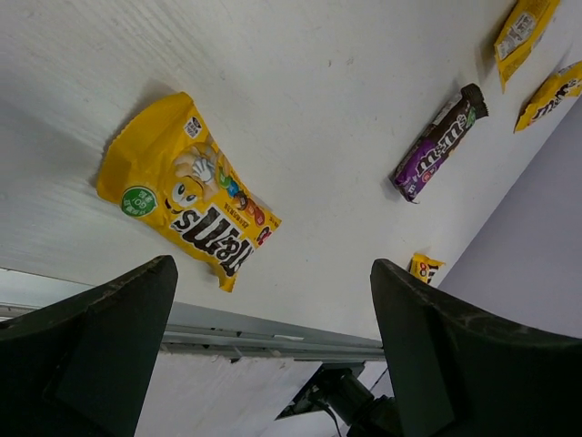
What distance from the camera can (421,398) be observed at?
91mm

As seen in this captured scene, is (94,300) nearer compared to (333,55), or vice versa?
(94,300)

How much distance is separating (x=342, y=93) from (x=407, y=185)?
15.5 cm

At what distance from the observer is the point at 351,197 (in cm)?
33.0

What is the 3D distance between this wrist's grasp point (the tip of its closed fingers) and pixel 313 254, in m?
0.193

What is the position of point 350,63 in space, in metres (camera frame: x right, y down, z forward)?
(0.045, -0.106, 0.238)

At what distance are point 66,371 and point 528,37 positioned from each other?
44.7 cm

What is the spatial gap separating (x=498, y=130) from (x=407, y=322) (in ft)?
1.697

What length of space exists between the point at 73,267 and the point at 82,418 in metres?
0.117

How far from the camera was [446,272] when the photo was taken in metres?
0.755

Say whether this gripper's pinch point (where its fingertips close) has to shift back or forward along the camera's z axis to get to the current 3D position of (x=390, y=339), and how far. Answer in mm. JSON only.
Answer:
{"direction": "back", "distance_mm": 32}

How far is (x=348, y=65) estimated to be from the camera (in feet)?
0.782

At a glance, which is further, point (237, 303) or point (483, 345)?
point (237, 303)

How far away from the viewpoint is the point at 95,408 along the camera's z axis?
0.088 m

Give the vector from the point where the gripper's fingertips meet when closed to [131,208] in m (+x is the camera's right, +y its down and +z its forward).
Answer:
(-0.066, -0.023, 0.016)

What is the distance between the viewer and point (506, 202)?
2.625 ft

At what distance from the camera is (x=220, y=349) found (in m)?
0.322

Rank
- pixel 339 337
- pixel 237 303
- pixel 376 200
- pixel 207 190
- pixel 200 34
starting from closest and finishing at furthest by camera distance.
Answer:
pixel 200 34 < pixel 207 190 < pixel 237 303 < pixel 376 200 < pixel 339 337

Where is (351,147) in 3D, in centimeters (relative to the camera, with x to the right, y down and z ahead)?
(5.5, -6.0, 29.0)

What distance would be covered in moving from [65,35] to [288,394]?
0.479 m

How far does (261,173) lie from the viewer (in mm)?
236

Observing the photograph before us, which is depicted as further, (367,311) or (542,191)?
(542,191)

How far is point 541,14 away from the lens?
1.123 feet

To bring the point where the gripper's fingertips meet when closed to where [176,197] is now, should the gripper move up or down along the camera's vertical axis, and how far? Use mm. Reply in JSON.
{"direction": "up", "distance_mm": 29}

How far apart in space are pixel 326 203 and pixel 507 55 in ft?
0.806

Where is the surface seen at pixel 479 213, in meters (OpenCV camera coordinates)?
(0.378, -0.016, 0.685)

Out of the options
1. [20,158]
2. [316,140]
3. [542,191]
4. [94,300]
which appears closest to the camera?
[94,300]
